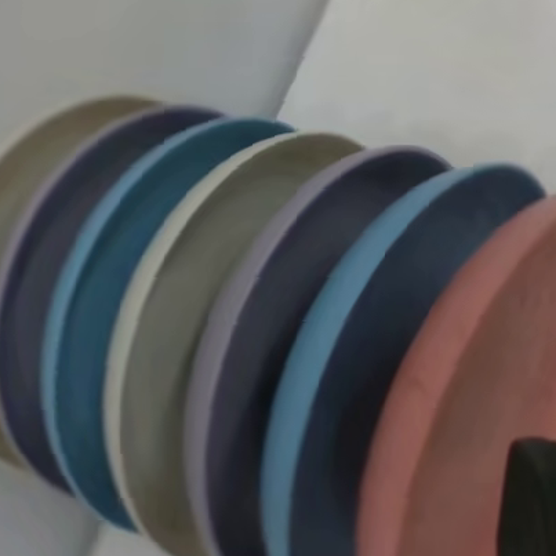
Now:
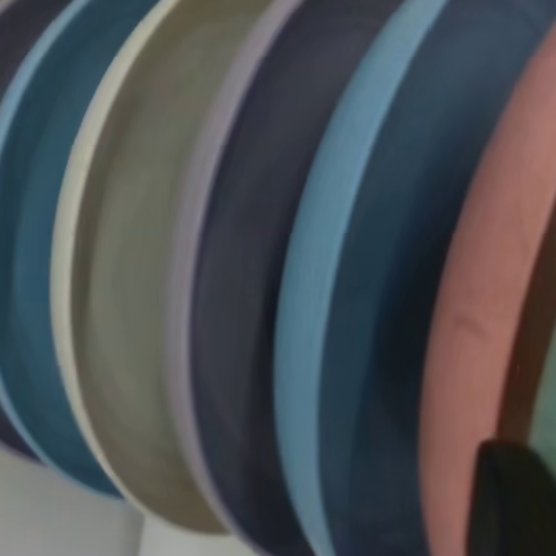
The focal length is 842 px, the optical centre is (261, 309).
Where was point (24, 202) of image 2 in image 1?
[114, 252]
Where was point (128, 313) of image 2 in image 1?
[169, 347]
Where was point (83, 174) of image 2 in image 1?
[170, 241]
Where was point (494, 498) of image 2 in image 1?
on the gripper
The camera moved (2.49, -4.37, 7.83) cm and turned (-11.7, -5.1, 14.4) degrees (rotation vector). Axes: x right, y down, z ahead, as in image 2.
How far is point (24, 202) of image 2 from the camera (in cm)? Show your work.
Same point in image 1: (114, 252)
Lens distortion: small
Corrected for the turn = (114, 252) rotated by (11.7, 5.1, -14.4) degrees = (155, 108)
Parallax in x = 155 - 24 = 131 px
Pixels from centre = 155 - 261 = -106 px
Depth = (focal length * move right - pixels from centre * move ahead) / parallax = (842 * 2.49 - (-106) * 7.83) / 131 = (2096.58 - (-829.98)) / 131 = 2926.56 / 131 = 22.3 cm
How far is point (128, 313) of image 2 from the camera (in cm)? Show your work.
Same point in image 1: (169, 347)
Lens distortion: small
Corrected for the turn = (169, 347) rotated by (11.7, 5.1, -14.4) degrees = (234, 188)
Parallax in y = 188 - 313 = -125 px
Pixels from centre = 188 - 309 = -121 px
Depth = (focal length * move down - pixels from centre * move ahead) / parallax = (842 * (-4.37) - (-121) * 7.83) / (-125) = (-3679.54 - (-947.43)) / (-125) = -2732.11 / (-125) = 21.9 cm
